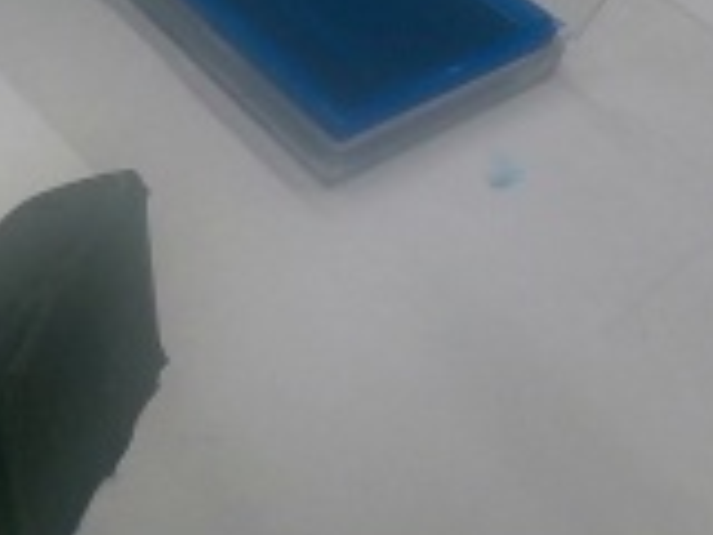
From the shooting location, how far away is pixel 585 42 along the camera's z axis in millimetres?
288

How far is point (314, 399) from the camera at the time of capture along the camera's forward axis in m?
0.191

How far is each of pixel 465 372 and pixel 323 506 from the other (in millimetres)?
43

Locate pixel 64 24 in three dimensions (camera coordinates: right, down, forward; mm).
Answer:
(-73, -61, 247)

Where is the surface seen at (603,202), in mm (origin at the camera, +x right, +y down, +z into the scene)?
(63, -17, 243)

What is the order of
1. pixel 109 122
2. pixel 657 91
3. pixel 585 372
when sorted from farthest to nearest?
pixel 657 91, pixel 109 122, pixel 585 372

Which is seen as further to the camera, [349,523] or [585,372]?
[585,372]

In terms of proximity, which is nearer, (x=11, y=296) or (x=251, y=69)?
(x=11, y=296)

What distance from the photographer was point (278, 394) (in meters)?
0.190

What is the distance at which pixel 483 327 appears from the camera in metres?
0.210

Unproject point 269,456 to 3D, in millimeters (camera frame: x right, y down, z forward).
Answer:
(-15, 34, 182)

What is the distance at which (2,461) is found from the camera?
70 mm

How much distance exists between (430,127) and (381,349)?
0.067 m

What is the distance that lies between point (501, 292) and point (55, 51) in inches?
4.84

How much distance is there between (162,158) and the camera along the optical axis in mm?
224

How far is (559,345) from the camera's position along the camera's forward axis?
21.0 cm

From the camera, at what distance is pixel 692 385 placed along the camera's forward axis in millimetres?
210

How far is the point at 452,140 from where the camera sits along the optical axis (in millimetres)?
247

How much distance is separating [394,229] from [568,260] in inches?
1.66

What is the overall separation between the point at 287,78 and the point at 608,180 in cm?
8.7

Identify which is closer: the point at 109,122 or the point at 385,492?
the point at 385,492

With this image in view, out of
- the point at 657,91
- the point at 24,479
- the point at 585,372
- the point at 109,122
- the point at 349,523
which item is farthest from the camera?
the point at 657,91

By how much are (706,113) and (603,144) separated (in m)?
0.042
